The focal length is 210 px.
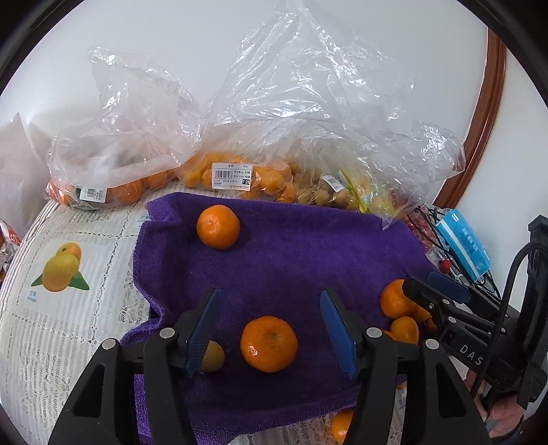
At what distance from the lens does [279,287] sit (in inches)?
7.76

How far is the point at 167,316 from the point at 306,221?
0.193 metres

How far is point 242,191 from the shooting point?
0.281 m

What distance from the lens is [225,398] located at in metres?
0.112

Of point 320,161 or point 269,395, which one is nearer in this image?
point 269,395

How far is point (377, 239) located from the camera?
0.284m

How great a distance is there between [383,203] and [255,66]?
0.235 metres

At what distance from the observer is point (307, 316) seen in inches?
7.09

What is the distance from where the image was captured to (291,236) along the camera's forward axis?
0.251 m

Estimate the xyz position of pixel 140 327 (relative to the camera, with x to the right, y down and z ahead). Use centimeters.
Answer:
(-7.8, 5.4, 10.2)

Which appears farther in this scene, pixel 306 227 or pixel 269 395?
pixel 306 227

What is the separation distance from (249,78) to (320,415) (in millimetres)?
263

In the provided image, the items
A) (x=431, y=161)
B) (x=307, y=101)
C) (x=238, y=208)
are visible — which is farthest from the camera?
(x=238, y=208)

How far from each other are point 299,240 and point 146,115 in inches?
8.46

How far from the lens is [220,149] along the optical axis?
0.244 metres

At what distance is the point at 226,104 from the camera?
15.1cm

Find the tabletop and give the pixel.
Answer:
(51, 328)

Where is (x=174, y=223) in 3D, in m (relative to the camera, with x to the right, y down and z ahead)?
(-0.085, -0.012, 0.174)
